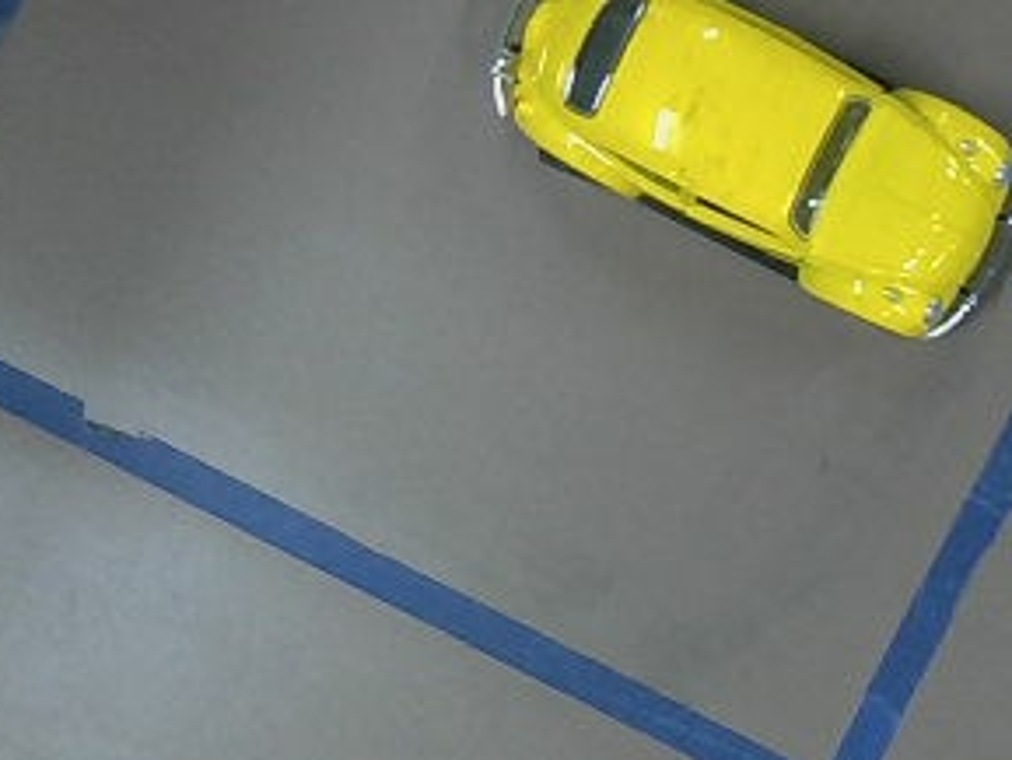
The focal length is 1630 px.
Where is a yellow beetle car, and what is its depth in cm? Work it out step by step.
Pixel: (642, 82)
Endpoints: (517, 15), (1005, 259)
Size in pixels = sqrt((1005 - 517)^2 + (259 - 15)^2) = 546 px
Actual size: about 11.6 cm
Depth = focal length * actual size / size in pixels = 1630 * 11.6 / 546 = 34.6 cm
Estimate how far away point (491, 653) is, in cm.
37.3
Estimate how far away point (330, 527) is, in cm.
37.1
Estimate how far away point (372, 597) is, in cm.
37.2
